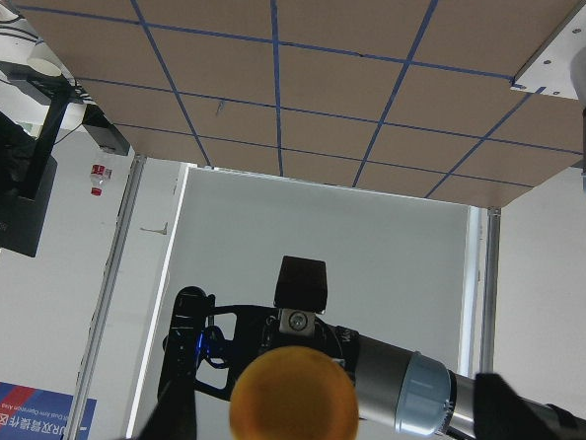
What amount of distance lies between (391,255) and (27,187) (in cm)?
185.4

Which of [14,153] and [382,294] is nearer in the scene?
[14,153]

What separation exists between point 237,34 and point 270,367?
28.05 inches

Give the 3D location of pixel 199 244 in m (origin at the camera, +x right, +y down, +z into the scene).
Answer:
(-0.531, 0.138, 2.616)

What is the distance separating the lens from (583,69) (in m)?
0.692

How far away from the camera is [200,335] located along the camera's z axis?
358mm

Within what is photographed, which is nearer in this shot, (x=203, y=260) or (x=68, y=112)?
(x=68, y=112)

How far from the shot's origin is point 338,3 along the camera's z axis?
0.703 metres

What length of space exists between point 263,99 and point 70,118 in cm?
72.5

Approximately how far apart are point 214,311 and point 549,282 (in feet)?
8.374

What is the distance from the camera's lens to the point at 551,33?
69.6 cm

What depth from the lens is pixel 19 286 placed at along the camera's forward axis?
2564 mm

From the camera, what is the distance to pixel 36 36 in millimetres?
1031

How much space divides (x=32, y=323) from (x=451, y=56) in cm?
258.3

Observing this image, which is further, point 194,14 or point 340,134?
point 340,134

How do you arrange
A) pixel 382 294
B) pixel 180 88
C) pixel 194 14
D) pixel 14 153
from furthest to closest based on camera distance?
pixel 382 294 → pixel 14 153 → pixel 180 88 → pixel 194 14

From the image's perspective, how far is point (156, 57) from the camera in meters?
0.915

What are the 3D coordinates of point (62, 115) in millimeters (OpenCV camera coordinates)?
(-624, -282, 1246)

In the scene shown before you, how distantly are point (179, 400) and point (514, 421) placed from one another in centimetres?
9.1

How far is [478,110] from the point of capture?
0.947 metres

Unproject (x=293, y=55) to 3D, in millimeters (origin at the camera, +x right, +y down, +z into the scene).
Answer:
(1, -304, 850)

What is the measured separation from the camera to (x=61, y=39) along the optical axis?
89.2 centimetres

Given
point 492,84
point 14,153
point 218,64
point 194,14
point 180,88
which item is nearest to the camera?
point 194,14
